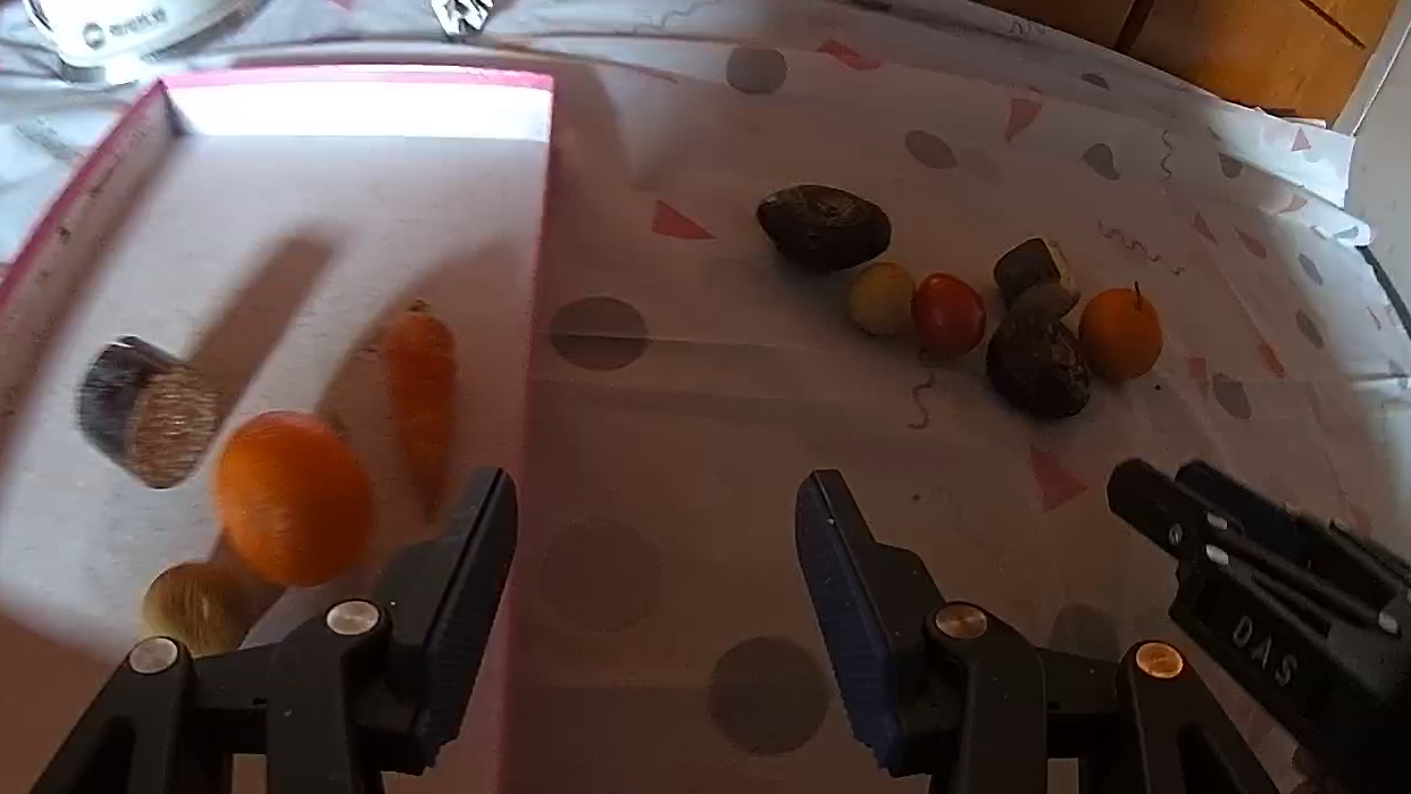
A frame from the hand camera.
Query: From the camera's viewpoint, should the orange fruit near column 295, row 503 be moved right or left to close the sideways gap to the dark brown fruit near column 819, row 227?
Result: right
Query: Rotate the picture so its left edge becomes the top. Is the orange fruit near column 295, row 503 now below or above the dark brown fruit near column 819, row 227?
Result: above
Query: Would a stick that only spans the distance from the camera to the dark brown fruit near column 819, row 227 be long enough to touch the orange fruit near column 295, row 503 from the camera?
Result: yes
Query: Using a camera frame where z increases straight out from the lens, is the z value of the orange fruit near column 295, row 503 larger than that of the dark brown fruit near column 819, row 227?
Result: no
